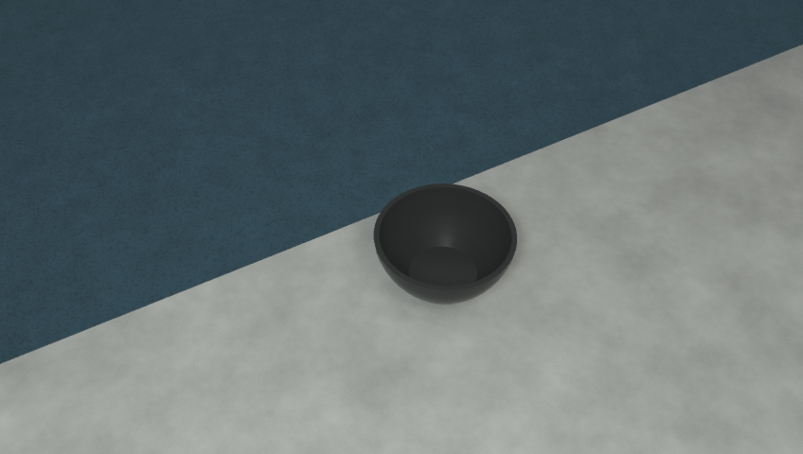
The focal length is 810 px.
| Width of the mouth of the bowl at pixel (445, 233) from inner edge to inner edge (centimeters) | 10.9 |
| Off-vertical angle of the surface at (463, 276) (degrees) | 90 |
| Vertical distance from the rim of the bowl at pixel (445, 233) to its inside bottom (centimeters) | 5.0 |
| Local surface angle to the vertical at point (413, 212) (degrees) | 22 |
